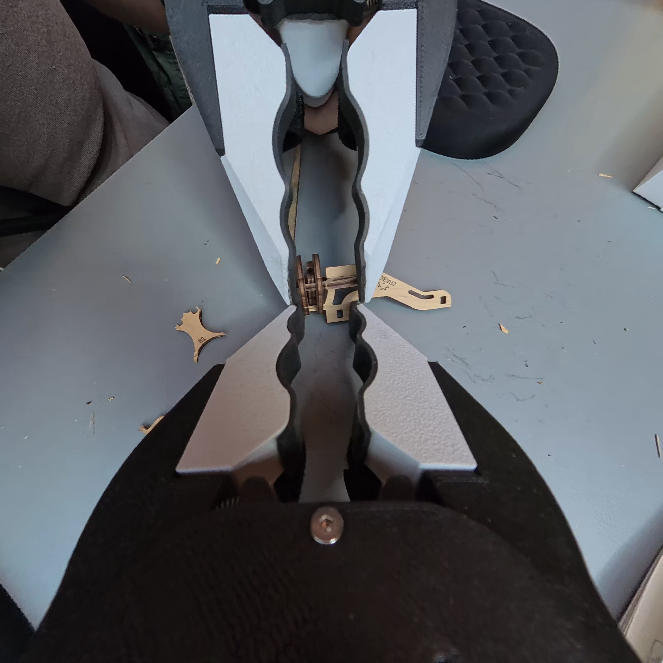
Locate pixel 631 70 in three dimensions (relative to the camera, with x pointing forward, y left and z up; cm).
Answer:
(20.7, -22.4, 19.4)

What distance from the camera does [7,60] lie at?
0.137m

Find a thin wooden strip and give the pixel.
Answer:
(295,193)

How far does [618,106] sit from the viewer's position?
0.198m

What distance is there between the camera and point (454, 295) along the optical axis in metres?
0.158

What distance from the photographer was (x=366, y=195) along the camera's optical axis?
0.111 m

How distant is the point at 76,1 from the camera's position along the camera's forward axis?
0.299 metres

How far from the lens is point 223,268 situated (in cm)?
16.4

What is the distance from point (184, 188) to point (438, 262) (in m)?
0.168

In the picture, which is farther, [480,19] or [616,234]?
[480,19]

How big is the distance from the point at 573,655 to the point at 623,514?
13.9 cm

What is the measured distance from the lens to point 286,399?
0.081 m

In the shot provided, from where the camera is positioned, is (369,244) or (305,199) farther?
(305,199)

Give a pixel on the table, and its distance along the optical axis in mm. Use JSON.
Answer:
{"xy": [520, 287], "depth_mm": 159}

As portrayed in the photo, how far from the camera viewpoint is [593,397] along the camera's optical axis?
0.462ft

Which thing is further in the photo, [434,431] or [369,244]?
[369,244]

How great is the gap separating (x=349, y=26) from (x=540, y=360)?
176 millimetres

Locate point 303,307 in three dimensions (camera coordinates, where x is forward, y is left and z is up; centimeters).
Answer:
(13.9, 1.4, 1.2)

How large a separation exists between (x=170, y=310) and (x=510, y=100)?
0.245m
